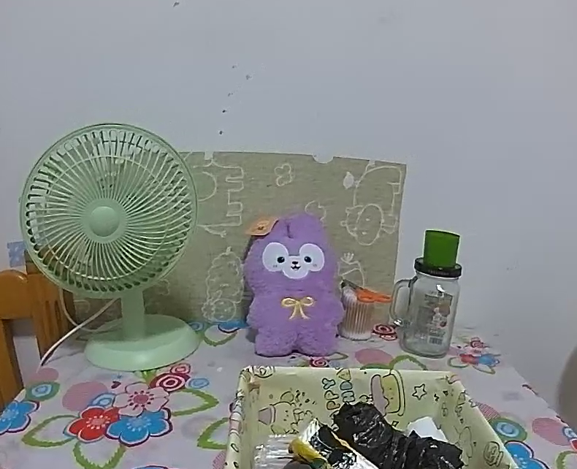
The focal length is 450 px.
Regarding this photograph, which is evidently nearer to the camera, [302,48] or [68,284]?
[68,284]

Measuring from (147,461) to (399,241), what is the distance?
54.7 centimetres

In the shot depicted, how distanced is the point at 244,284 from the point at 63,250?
33.3 centimetres

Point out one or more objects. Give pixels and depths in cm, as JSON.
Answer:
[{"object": "green lid", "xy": [441, 248], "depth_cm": 62.9}, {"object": "printed board", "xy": [359, 205], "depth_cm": 74.9}, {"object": "purple plush", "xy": [292, 292], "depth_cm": 63.3}, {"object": "green fan", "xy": [114, 241], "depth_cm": 49.2}, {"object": "little orange-topped container", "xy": [359, 314], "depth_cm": 69.0}, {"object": "crumpled black bag", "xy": [393, 443], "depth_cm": 30.0}]

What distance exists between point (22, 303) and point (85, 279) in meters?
0.281

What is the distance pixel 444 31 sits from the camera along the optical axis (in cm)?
70.6

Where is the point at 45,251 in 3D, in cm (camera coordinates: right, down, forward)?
(-29.3, 0.4, 49.4)

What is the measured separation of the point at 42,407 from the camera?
1.499 feet

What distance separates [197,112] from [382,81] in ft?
0.985

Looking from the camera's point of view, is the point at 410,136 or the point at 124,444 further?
the point at 410,136

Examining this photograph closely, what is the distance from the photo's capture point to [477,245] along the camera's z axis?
30.48 inches

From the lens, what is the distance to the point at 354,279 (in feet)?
2.518

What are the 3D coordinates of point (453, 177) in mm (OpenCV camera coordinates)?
(284, -111, 752)

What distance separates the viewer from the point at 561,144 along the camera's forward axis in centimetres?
75.4

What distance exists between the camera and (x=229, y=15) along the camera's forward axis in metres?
0.676

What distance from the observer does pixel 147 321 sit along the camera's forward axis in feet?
2.214

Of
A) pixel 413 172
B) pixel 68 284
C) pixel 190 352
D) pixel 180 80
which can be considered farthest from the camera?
pixel 413 172

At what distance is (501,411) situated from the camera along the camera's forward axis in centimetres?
48.8
